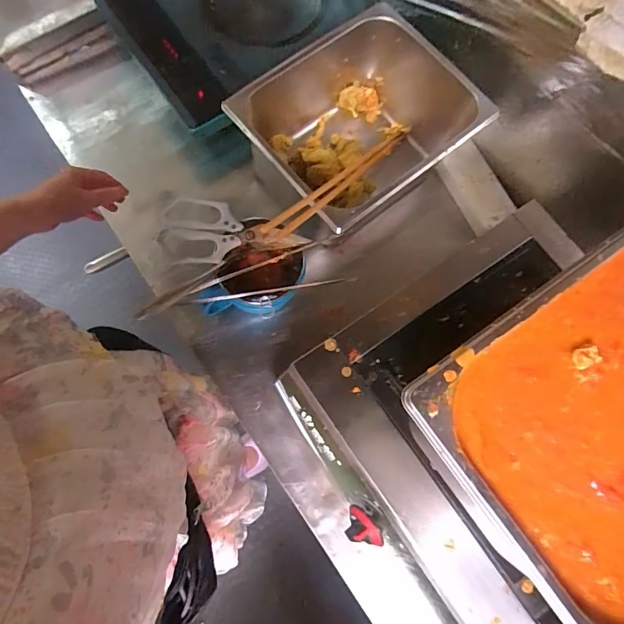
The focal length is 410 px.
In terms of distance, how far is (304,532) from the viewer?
4.011 feet

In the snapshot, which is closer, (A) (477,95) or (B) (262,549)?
(A) (477,95)

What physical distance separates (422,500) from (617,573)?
7.30 inches

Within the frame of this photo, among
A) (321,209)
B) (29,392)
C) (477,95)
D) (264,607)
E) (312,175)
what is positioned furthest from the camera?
(264,607)

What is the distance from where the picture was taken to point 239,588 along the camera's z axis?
1159 mm

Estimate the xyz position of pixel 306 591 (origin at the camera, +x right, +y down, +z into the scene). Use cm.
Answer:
(-2.3, 82.9, 118.0)

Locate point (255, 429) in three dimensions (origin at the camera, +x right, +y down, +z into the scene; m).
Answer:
(-0.092, 0.185, 0.631)

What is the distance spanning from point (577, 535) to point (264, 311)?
431 mm

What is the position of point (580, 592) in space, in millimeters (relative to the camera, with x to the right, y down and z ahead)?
(195, 208, 315)

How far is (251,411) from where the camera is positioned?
631mm

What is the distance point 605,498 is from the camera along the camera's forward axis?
335 millimetres

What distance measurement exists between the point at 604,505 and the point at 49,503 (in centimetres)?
38.5

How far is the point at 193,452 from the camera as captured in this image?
441 mm

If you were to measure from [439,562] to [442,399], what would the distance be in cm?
25.2

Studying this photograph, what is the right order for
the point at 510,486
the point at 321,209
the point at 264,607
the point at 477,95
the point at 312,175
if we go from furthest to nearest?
the point at 264,607 → the point at 312,175 → the point at 477,95 → the point at 321,209 → the point at 510,486

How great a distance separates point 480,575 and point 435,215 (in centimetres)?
56.6

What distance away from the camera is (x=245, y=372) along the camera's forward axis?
0.654 metres

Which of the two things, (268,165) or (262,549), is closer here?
(268,165)

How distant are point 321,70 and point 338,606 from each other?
53.09 inches

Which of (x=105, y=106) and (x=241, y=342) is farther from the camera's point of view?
(x=105, y=106)

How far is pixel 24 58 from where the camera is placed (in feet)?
2.333

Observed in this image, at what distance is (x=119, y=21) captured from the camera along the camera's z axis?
0.722 m

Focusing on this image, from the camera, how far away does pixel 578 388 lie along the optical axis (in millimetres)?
355
